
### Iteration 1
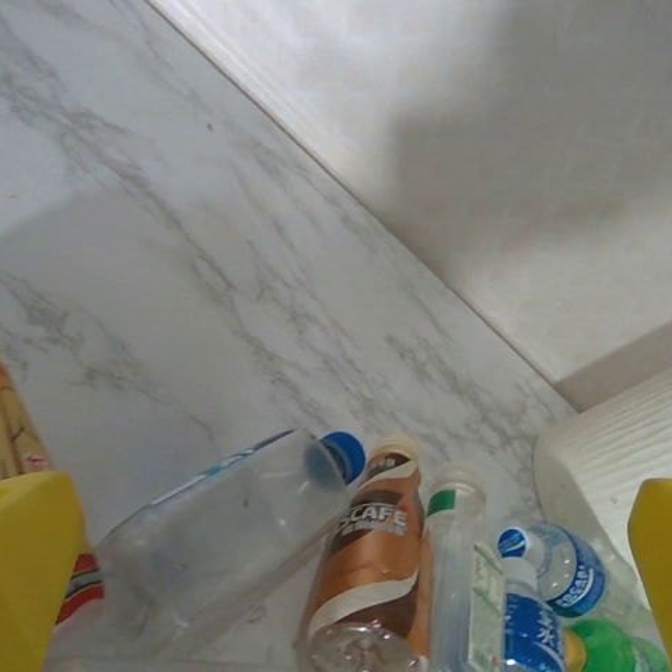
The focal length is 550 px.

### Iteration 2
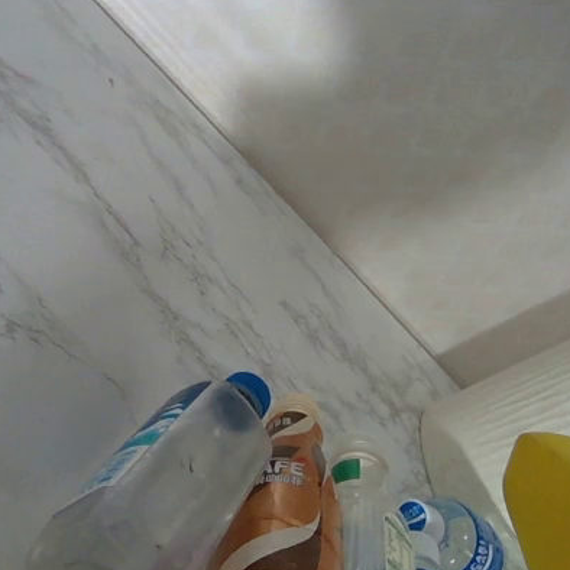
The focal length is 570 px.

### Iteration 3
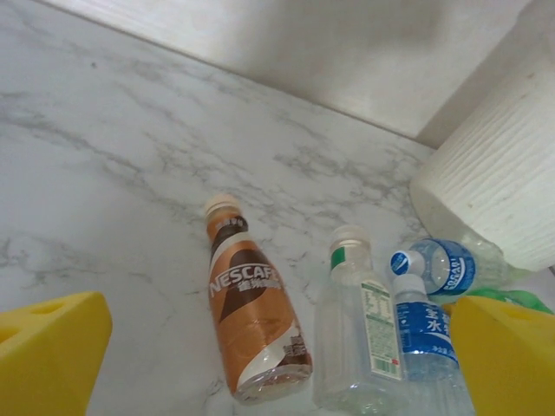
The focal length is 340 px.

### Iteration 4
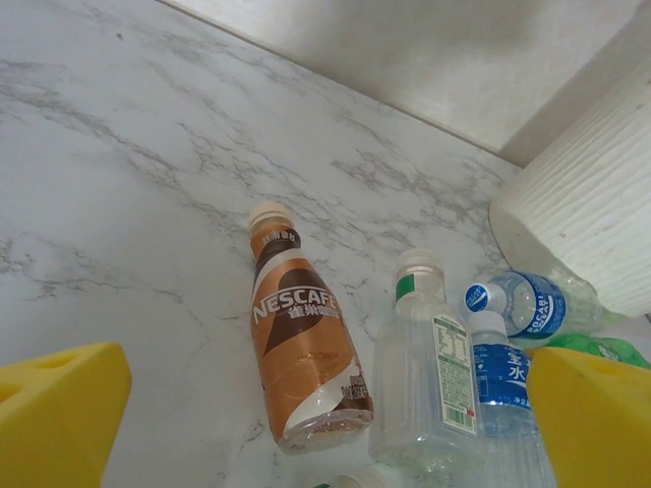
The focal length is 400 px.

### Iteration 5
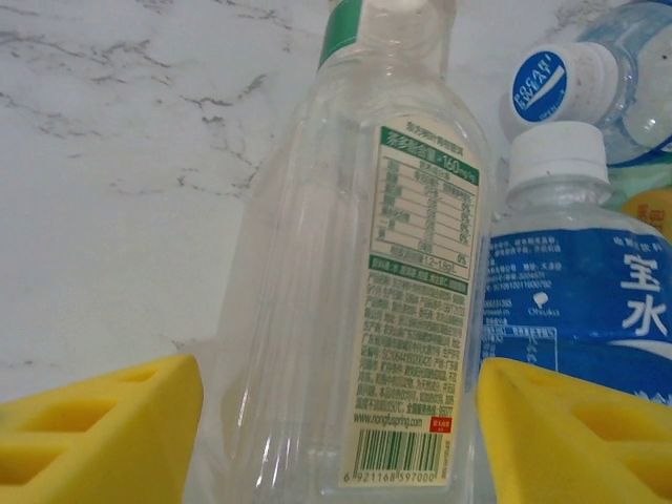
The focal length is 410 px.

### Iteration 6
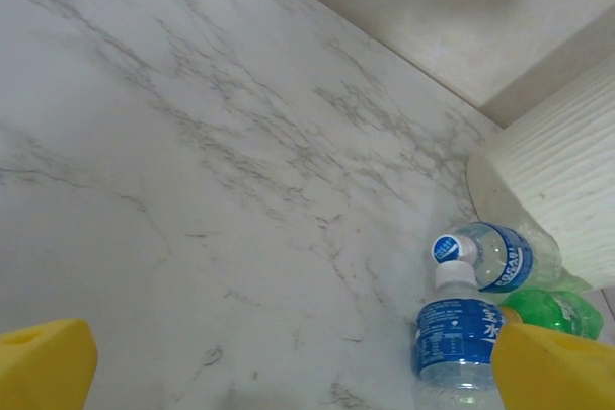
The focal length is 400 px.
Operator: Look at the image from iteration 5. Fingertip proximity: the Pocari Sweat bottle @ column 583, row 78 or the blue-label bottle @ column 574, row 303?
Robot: blue-label bottle
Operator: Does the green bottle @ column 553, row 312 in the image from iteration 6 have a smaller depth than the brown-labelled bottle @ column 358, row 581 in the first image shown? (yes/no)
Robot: No.
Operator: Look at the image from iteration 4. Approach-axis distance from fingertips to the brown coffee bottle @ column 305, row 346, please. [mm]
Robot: 86
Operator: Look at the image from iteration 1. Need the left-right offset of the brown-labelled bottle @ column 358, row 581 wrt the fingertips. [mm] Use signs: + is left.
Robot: -2
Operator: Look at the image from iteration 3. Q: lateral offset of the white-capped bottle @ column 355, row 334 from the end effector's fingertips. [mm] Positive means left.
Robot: -55
